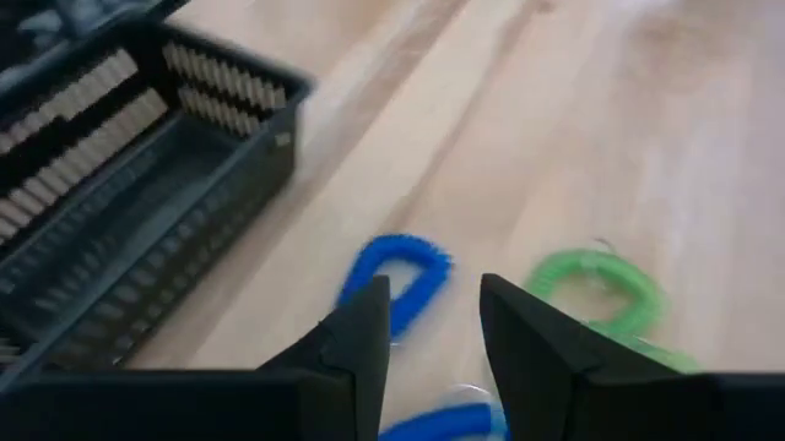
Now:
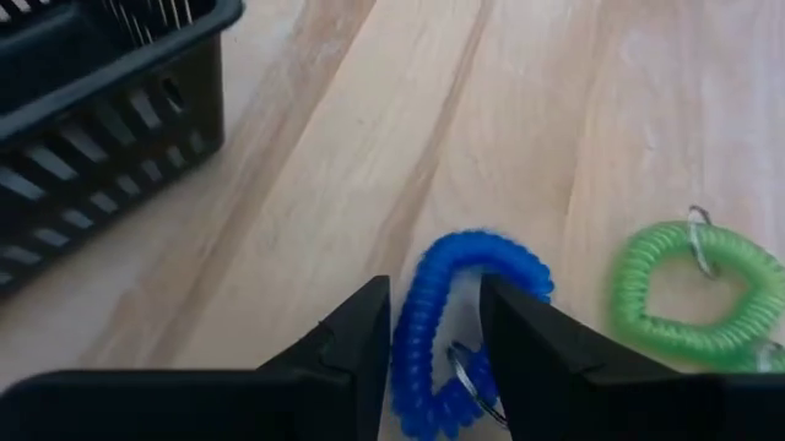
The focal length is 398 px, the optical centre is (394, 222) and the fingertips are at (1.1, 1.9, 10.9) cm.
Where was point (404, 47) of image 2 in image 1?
[415, 119]
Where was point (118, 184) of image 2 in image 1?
[224, 230]
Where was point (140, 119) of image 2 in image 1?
[239, 184]
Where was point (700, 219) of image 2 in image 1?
[604, 249]
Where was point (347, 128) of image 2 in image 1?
[365, 171]
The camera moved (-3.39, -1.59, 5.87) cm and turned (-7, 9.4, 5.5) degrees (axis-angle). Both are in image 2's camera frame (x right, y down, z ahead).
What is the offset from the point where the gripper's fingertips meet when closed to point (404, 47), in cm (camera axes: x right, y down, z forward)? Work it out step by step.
Same point in image 1: (415, 119)
Lens distortion: small
With the camera's turn undone = (415, 119) rotated by (7, -9.4, -5.5) degrees = (336, 66)
Disparity in x = 336 - 404 = -68 px
Pixels from centre = 336 - 394 = -58 px
Depth = (focal length × move right - pixels from centre × move ahead) / disparity = (398 × (-3.39) - (-58) × 5.87) / (-68) = (-1349.22 - (-340.46)) / (-68) = -1008.76 / (-68) = 14.8 cm
Right of the camera = (x - centre x) × depth / focal length = (404 - 394) × 14.8 / 398 = 0.4 cm
Down from the camera = (y - centre y) × depth / focal length = (47 - 222) × 14.8 / 398 = -6.5 cm
From the fingertips = (right, down, depth) - fingertips = (0.4, -6.5, 14.8) - (1.1, 1.9, 10.9) = (-0.7, -8.4, 3.9) cm
Is that point where the fingertips would close? no
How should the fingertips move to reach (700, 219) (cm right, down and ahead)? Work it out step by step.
Same point in image 1: (604, 249)
Lens distortion: small
With the camera's turn undone = (604, 249) rotated by (7, -9.4, -5.5) degrees = (526, 184)
Disparity in x = 526 - 700 = -174 px
Pixels from centre = 526 - 394 = 132 px
Depth = (focal length × move right - pixels from centre × move ahead) / disparity = (398 × (-3.39) - 132 × 5.87) / (-174) = (-1349.22 - 774.84) / (-174) = -2124.06 / (-174) = 12.2 cm
Right of the camera = (x - centre x) × depth / focal length = (700 - 394) × 12.2 / 398 = 9.4 cm
Down from the camera = (y - centre y) × depth / focal length = (219 - 222) × 12.2 / 398 = -0.1 cm
From the fingertips = (right, down, depth) - fingertips = (9.4, -0.1, 12.2) - (1.1, 1.9, 10.9) = (8.3, -2.0, 1.3) cm
Is that point where the fingertips would close? no
